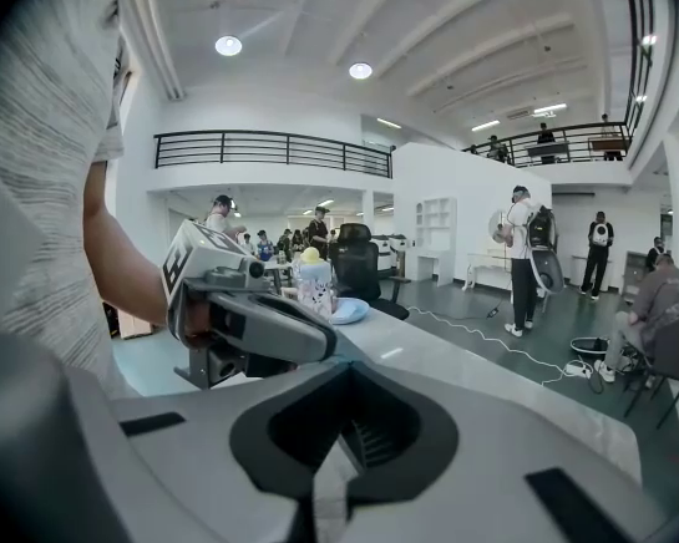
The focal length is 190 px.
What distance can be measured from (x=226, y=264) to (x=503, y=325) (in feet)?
9.085

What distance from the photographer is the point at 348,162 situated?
185.35 inches

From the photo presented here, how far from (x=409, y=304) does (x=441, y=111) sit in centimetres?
658.4

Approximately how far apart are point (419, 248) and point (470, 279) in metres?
1.344

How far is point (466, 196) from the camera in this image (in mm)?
3248

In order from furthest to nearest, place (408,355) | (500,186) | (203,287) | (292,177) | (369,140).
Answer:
1. (369,140)
2. (292,177)
3. (500,186)
4. (408,355)
5. (203,287)

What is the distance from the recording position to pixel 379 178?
5.099 metres

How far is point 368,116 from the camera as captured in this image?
179.69 inches

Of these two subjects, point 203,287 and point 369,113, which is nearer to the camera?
point 203,287

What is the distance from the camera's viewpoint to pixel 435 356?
464mm

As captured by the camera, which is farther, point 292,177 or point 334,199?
point 334,199

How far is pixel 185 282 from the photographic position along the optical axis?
14.0 centimetres

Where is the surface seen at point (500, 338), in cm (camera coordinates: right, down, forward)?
(175.3, 74.6, 158.0)

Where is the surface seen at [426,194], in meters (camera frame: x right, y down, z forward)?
(2.122, -1.896, 4.115)

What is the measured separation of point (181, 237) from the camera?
0.162 meters

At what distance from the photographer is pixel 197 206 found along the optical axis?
4.251 m

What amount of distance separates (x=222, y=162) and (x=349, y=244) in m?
3.920

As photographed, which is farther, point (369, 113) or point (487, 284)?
point (369, 113)

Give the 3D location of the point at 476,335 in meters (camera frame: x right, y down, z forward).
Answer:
(1.520, 0.728, 1.724)

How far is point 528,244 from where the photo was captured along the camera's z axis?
1.439 metres

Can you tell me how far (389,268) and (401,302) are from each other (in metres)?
1.635

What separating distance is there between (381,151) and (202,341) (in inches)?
248.57

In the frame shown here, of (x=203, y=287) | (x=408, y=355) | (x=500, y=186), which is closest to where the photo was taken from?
(x=203, y=287)
